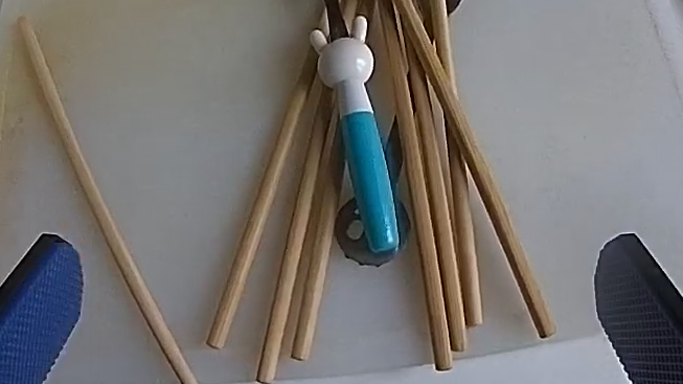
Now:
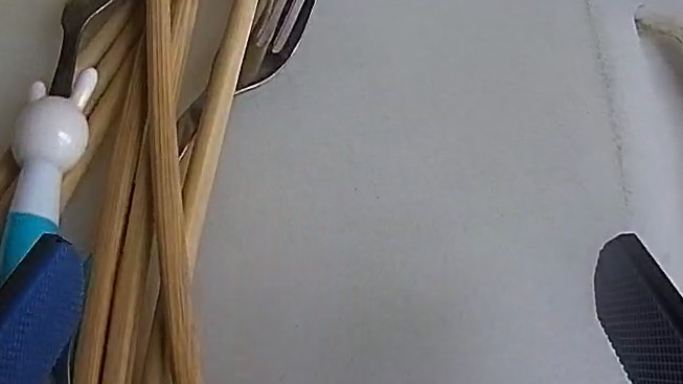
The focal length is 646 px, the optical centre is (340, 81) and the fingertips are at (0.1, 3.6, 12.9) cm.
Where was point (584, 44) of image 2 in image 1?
out of view
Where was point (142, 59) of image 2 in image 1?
[386, 4]
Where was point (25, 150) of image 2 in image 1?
[336, 76]
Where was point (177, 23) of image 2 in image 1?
out of view
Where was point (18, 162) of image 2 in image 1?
[330, 85]
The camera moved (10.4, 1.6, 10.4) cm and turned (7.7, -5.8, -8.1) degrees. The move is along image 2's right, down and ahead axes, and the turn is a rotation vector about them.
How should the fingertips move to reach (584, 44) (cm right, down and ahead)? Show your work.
Same point in image 1: out of view, so can't triangulate
Estimated depth: about 18.6 cm
Right of the camera: about 7.4 cm
Down from the camera: about -1.1 cm
Offset = (right, down, depth) - fingertips = (7.4, -1.1, 18.6) - (0.1, 3.6, 12.9) = (7.3, -4.7, 5.7) cm
If I closed now, would that point be between the fingertips? no
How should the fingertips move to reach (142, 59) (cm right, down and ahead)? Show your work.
Same point in image 1: (386, 4)
Lens distortion: small
With the camera's turn undone = (386, 4) rotated by (-7.7, 5.8, 8.1) degrees = (456, 102)
Shift in x = 456 - 142 = 314 px
Pixels from centre = 456 - 340 = 116 px
Depth = (focal length * move right - pixels from centre * move ahead) / shift = (646 * 10.4 - 116 * 10.4) / 314 = (6718.4 - 1206.4) / 314 = 5512 / 314 = 17.6 cm
Right of the camera = (x - centre x) * depth / focal length = (142 - 340) * 17.6 / 646 = -5.4 cm
Down from the camera = (y - centre y) * depth / focal length = (59 - 81) * 17.6 / 646 = -0.6 cm
Offset = (right, down, depth) - fingertips = (-5.4, -0.6, 17.6) - (0.1, 3.6, 12.9) = (-5.5, -4.2, 4.7) cm
If I closed now, would that point be between the fingertips? no
